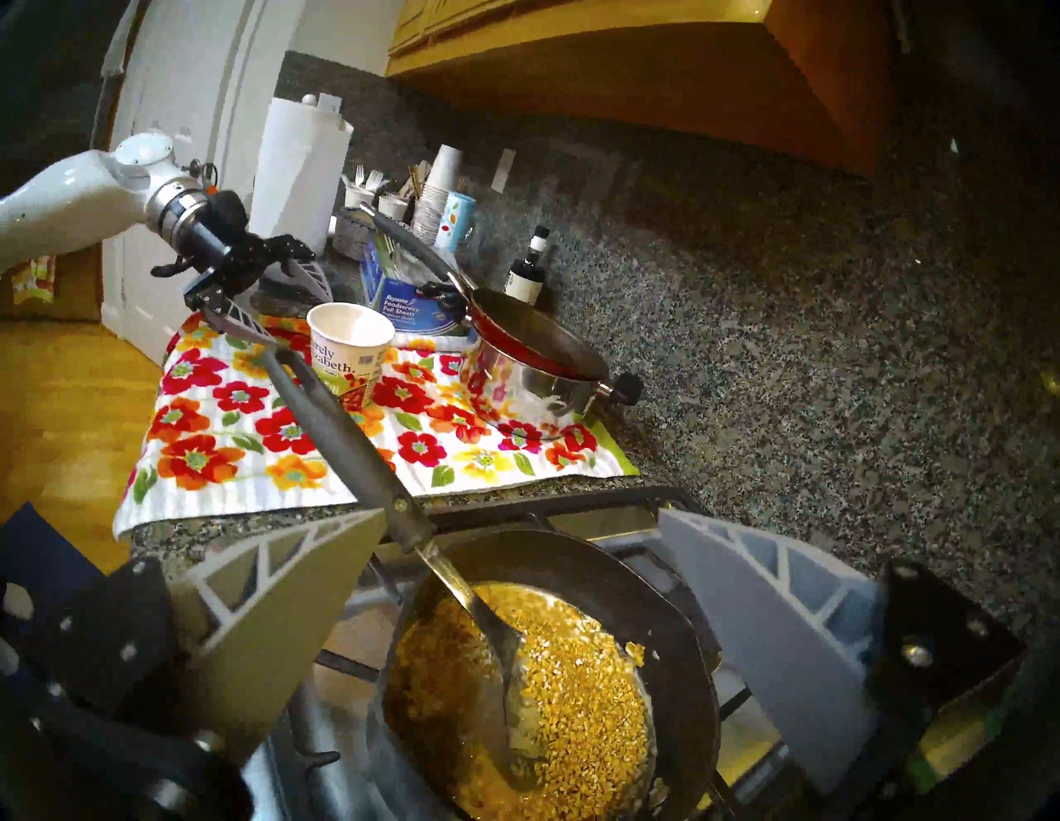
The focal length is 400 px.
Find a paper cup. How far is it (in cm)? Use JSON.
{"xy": [340, 320], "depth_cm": 43.8}
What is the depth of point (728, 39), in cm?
26.0
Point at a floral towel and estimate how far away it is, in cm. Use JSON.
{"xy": [226, 449], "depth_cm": 33.1}
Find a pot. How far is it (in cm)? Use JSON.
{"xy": [564, 565], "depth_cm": 23.3}
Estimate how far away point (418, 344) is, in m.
0.622
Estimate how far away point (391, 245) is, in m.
0.795
